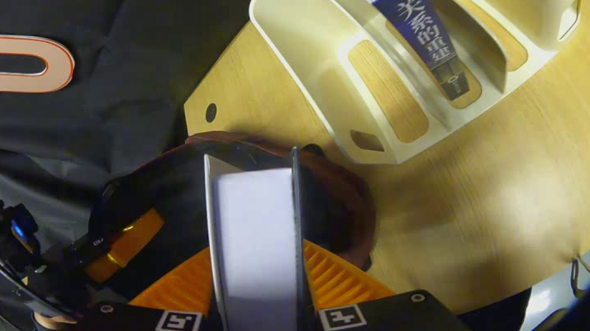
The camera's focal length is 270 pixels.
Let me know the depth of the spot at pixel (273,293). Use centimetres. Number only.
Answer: 10.2
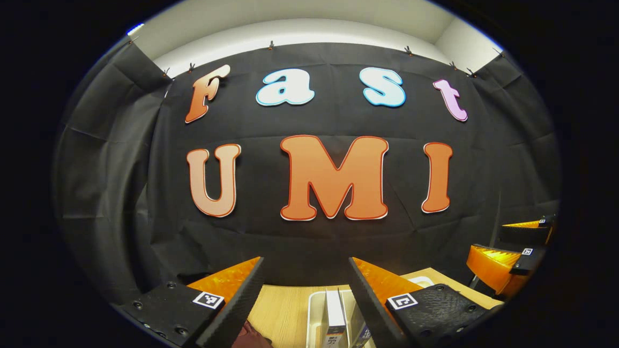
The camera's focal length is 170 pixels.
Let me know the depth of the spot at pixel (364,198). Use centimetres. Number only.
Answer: 55.5
